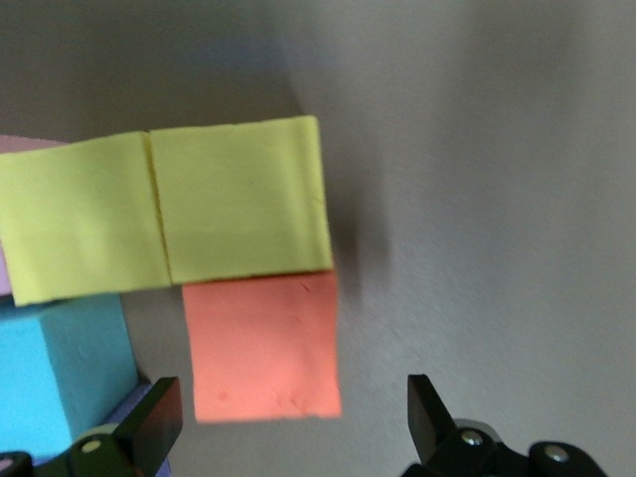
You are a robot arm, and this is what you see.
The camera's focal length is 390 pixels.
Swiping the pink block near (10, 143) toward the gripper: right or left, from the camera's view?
right
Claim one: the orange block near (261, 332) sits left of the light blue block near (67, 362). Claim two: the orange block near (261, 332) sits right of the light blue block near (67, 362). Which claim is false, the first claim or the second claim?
the first claim
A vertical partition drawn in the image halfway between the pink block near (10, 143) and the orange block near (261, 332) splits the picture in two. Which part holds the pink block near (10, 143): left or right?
left
